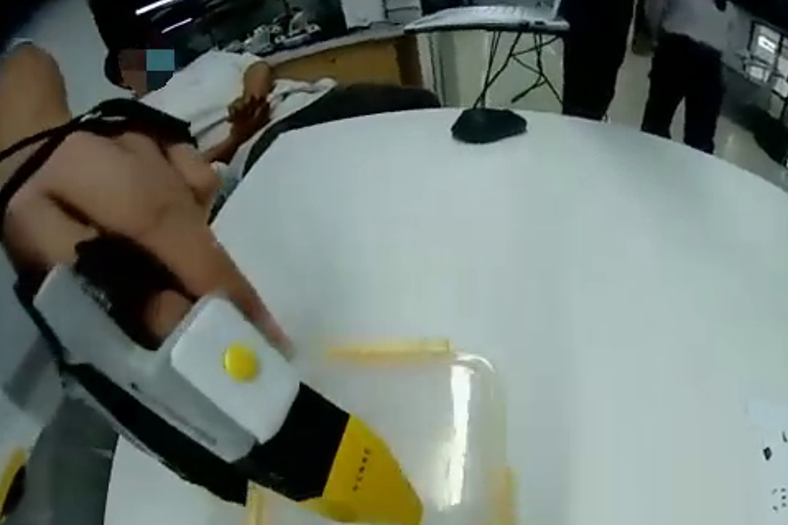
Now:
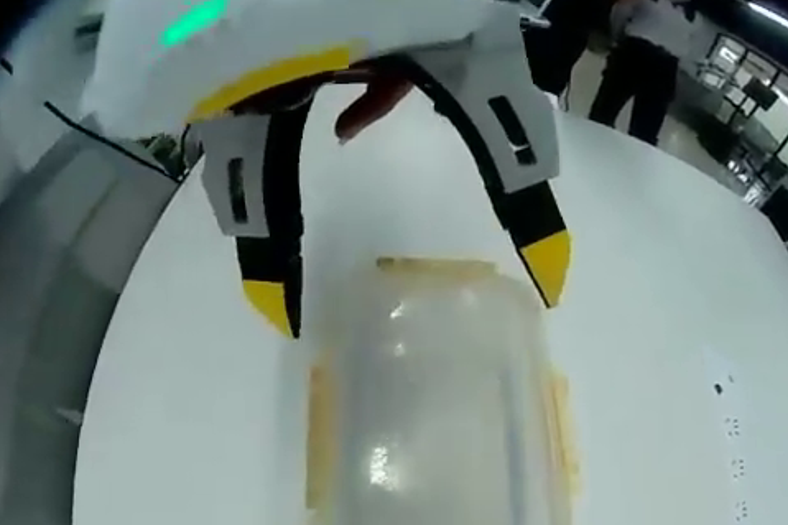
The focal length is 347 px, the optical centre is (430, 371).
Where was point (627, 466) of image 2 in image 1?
out of view
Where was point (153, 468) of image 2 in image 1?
[165, 511]
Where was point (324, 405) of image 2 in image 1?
hidden
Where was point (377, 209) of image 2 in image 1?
[376, 262]
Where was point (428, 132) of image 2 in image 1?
[442, 164]
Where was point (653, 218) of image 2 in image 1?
[700, 239]
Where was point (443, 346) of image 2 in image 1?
[426, 420]
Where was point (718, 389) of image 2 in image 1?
[767, 453]
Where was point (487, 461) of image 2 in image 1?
out of view
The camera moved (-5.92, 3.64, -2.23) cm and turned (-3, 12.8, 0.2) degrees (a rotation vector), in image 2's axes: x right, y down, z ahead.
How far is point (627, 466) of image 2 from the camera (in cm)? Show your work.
In image 1: out of view, so can't triangulate
Estimated depth ~ 21.5 cm
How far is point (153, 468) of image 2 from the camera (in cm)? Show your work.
In image 1: (165, 511)
Lens distortion: too large to triangulate
Estimated depth ~ 17.7 cm
